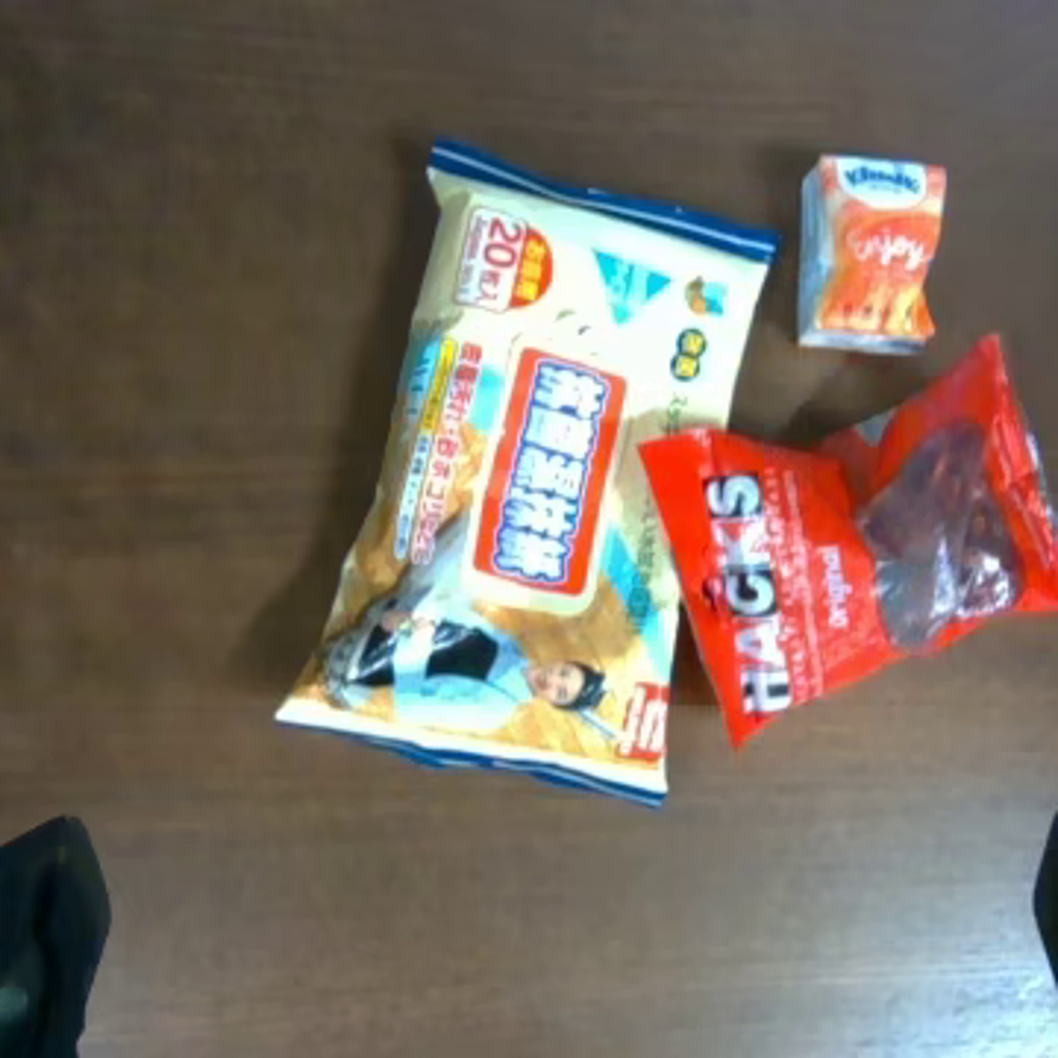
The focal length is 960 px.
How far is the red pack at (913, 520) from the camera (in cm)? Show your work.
Physical span ≈ 12.7 cm
Opposite edges: (685, 595), (1040, 480)
Span in pixels = sqrt((1040 - 685)^2 + (595 - 480)^2) = 373 px
Depth = focal length * physical span / span in pixels = 960 * 12.7 / 373 = 32.7 cm
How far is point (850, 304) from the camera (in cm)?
36.7
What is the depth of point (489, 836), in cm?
34.9
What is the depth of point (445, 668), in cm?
31.9
